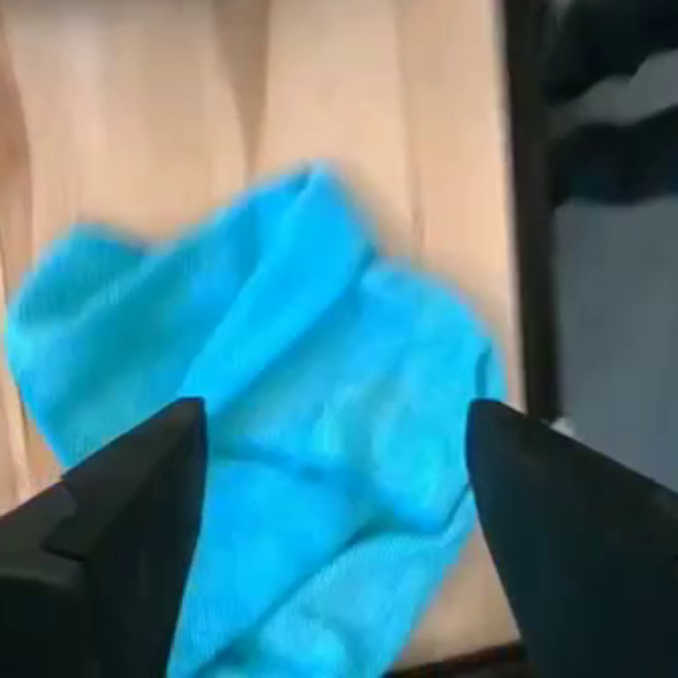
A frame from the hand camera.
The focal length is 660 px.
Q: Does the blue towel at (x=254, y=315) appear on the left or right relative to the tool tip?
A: Left
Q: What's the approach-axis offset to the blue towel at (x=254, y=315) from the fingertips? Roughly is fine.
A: About 0.17 m
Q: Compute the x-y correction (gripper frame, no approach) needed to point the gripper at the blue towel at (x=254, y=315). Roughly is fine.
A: Left: 0.02 m; down: 0.04 m
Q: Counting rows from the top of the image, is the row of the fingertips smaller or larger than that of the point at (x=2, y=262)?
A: Larger
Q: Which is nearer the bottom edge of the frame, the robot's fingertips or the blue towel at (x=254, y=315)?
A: The robot's fingertips
